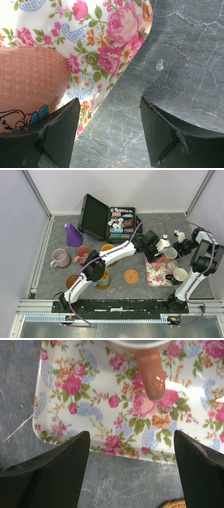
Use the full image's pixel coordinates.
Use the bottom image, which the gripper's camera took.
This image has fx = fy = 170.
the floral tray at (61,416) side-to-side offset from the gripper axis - Left 9.2 centimetres
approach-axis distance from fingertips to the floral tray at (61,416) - 5.9 centimetres
